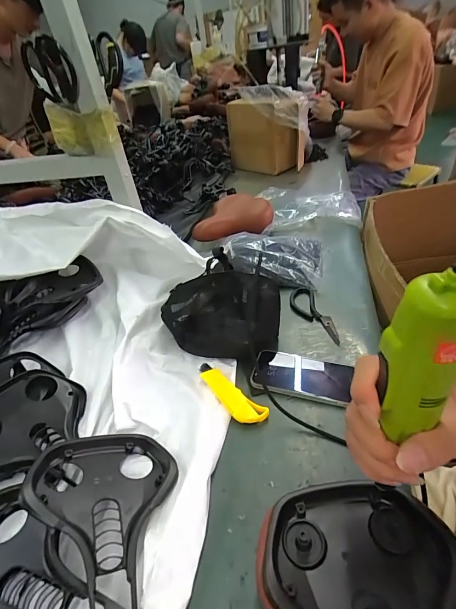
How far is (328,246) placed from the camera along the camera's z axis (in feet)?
2.71

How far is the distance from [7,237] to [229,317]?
0.57 metres

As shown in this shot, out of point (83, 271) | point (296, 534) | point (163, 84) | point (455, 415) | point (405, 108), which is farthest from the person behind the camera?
point (163, 84)

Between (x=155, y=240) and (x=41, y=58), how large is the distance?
1.189 ft

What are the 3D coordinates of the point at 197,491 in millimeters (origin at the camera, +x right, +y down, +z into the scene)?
(-38, 232, 416)

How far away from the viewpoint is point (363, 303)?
2.244 feet

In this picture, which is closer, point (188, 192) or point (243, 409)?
point (243, 409)

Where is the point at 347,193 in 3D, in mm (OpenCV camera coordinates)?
(371, -343, 1043)

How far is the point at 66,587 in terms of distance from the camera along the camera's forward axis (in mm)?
344

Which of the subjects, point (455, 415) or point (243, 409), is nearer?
point (455, 415)

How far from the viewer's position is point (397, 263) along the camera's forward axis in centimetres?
110.6

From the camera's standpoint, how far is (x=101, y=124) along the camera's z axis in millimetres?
636

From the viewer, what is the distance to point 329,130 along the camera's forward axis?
5.203 feet

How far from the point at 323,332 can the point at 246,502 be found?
32.3 cm

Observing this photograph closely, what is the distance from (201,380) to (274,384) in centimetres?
12.3

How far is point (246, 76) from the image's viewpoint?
2052mm

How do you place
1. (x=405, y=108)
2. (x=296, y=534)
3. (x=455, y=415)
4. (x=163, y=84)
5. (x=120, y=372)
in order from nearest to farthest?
1. (x=455, y=415)
2. (x=296, y=534)
3. (x=120, y=372)
4. (x=405, y=108)
5. (x=163, y=84)

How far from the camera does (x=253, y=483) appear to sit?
43.9 cm

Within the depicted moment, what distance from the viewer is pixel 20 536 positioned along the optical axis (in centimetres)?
39.1

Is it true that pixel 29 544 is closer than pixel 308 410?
Yes

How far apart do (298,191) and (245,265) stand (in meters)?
0.48

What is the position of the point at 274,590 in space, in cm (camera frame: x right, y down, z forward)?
(4.1, 25.4, 29.9)

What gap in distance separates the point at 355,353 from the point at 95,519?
45.4 centimetres
